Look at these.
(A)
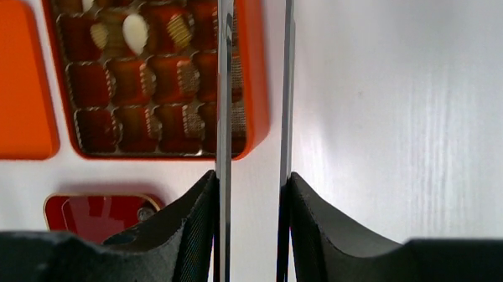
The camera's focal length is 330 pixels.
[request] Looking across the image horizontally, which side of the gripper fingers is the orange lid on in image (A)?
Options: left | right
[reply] left
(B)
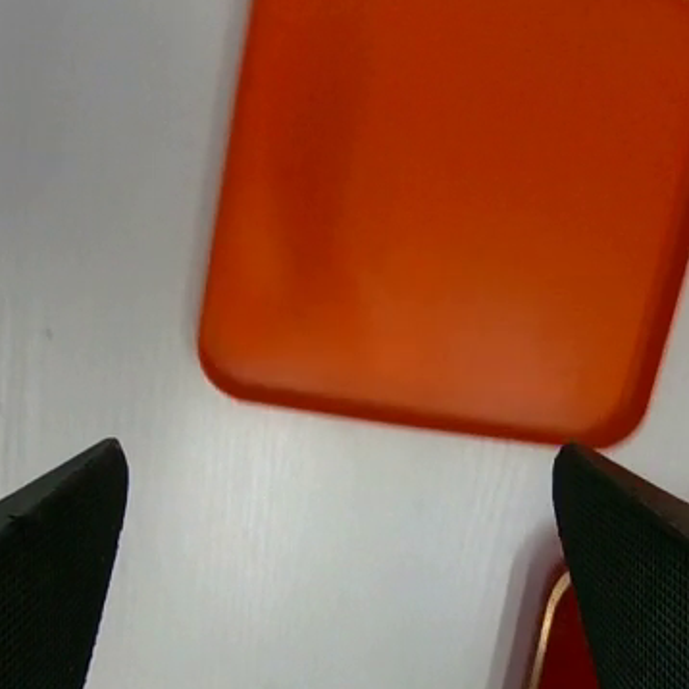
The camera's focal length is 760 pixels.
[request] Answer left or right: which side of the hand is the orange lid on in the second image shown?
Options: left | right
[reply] right
